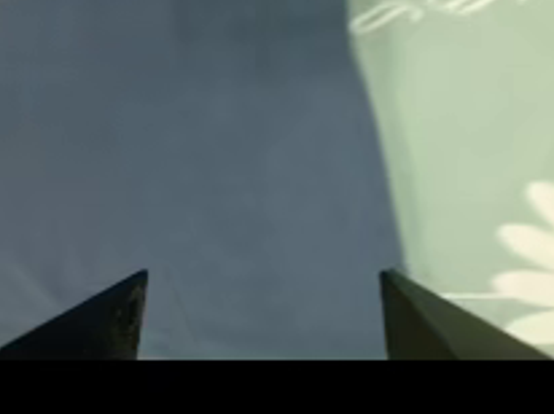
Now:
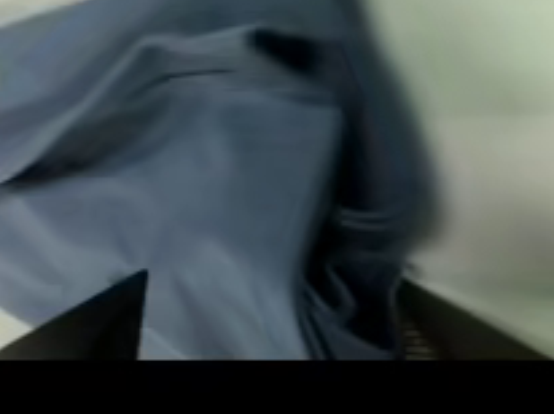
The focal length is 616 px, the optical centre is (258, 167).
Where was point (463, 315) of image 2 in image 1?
on the gripper
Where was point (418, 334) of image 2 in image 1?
on the gripper
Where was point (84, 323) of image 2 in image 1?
on the gripper
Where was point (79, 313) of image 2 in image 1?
on the gripper
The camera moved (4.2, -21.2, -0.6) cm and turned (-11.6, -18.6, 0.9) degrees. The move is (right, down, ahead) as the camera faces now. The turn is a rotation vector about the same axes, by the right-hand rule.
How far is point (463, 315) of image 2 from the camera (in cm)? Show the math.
In image 1: it moves with the camera, so can't triangulate
Depth by eye ≈ 15.4 cm
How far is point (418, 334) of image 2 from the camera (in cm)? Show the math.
In image 1: it moves with the camera, so can't triangulate
Depth by eye ≈ 16.4 cm
